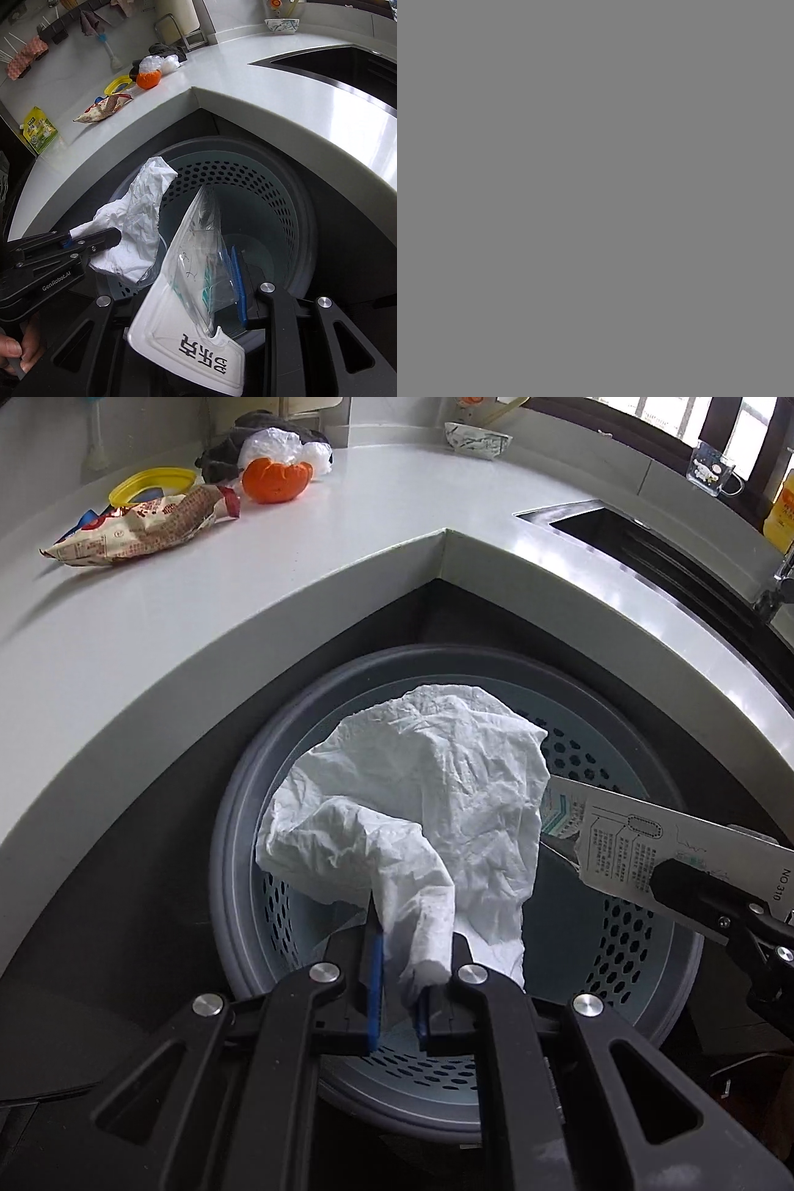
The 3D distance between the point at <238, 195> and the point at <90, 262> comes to 23.5 cm.
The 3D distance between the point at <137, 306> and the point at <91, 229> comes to 12.3 cm.
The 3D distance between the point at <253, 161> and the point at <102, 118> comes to 27.5 cm.
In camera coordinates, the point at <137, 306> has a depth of 6.5 cm.
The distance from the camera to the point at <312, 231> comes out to 13.2 cm.
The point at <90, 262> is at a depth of 14.7 cm.
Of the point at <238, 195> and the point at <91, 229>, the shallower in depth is the point at <91, 229>.
